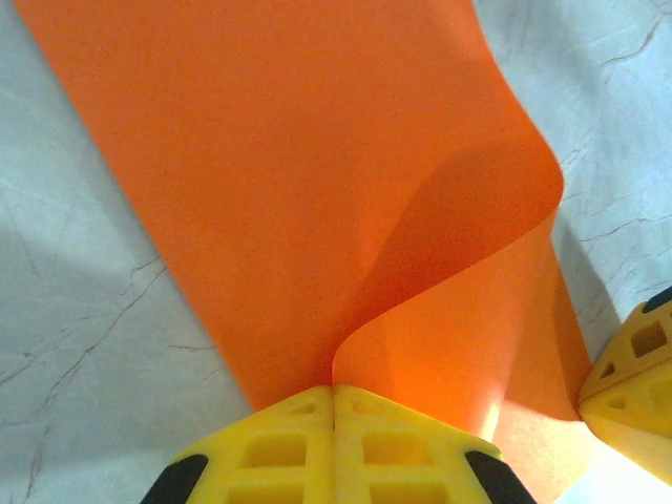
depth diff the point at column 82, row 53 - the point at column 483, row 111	-3.3 cm.
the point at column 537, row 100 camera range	11.3 cm.
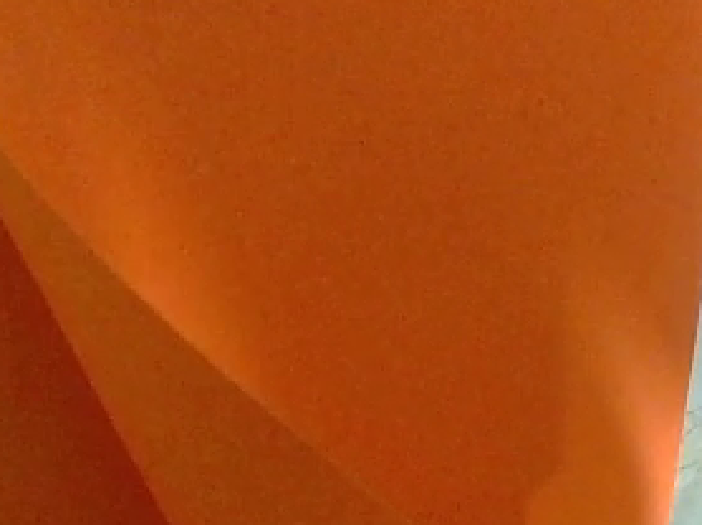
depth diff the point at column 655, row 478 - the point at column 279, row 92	4.1 cm.
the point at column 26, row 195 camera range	7.0 cm.
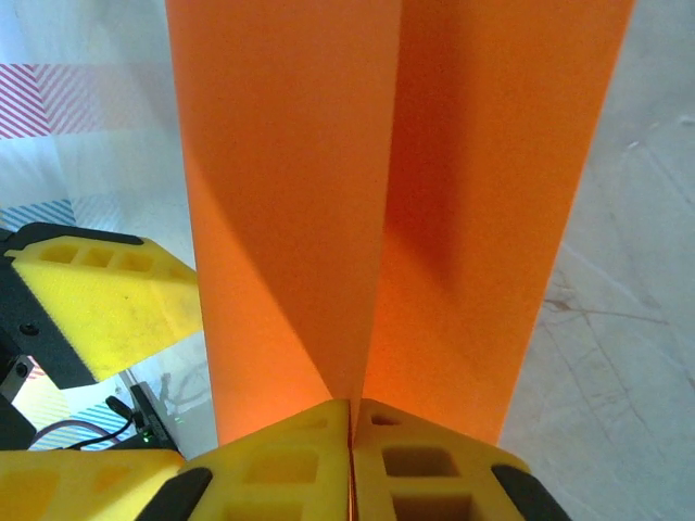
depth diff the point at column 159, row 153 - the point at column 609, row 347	14.6 cm.
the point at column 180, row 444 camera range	38.5 cm.
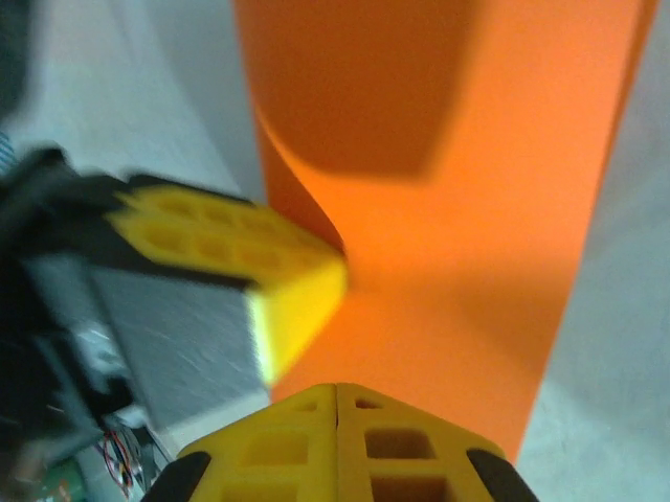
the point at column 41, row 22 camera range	29.9 cm.
